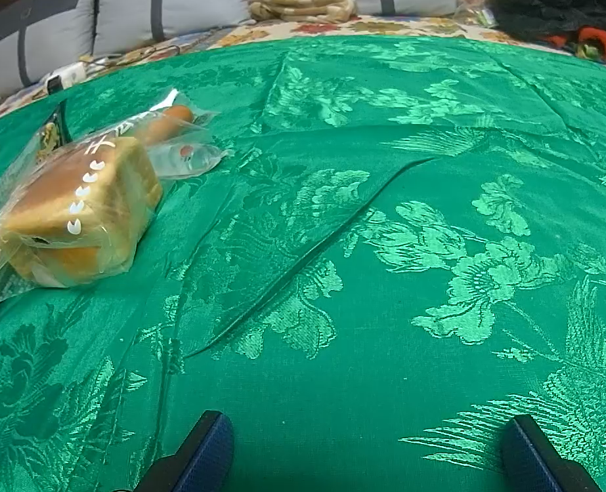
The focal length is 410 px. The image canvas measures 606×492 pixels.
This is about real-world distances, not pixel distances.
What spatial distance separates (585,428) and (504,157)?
6.98 inches

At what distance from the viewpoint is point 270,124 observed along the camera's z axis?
287mm

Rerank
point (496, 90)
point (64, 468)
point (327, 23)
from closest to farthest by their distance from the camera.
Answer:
point (64, 468) < point (496, 90) < point (327, 23)

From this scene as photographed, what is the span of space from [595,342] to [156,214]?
0.22 meters

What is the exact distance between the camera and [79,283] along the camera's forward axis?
0.575 ft

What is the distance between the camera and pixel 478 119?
275 mm

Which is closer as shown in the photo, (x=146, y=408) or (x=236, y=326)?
(x=146, y=408)

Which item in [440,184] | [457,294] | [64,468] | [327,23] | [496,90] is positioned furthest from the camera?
[327,23]

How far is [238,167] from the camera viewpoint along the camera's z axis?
24.2 cm

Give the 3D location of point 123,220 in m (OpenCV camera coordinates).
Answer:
(-0.082, -0.014, 0.174)

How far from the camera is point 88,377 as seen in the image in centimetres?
13.9

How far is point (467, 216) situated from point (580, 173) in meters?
0.10

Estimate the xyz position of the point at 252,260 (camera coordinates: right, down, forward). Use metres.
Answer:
(-0.022, 0.006, 0.177)

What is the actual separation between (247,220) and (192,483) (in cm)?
13.7

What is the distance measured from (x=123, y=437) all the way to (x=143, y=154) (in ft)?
0.45

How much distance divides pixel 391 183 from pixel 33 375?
199 mm

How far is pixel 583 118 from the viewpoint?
28.6 centimetres

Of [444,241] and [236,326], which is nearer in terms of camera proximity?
[236,326]

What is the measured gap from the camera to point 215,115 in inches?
12.50

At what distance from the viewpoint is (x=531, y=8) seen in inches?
33.64

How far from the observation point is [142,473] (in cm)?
10.9

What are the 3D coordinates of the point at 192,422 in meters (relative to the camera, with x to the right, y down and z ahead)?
(-0.038, 0.056, 0.122)

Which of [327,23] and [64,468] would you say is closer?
[64,468]
